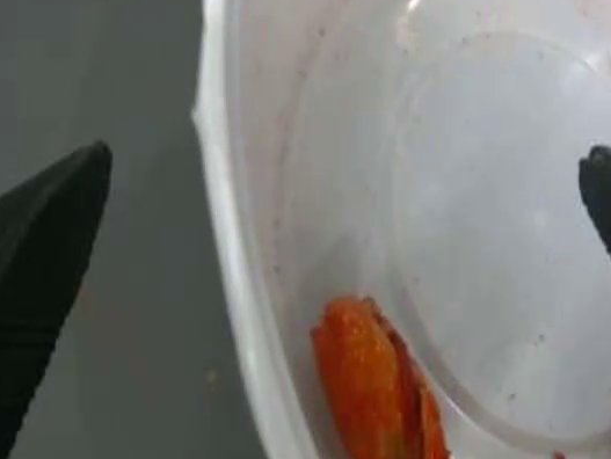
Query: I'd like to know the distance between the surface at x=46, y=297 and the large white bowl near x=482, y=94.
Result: Around 6.3 inches.
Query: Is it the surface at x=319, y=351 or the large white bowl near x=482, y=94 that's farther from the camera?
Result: The large white bowl near x=482, y=94 lies farther out.
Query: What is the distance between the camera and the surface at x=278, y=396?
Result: Maybe 3.4 inches.
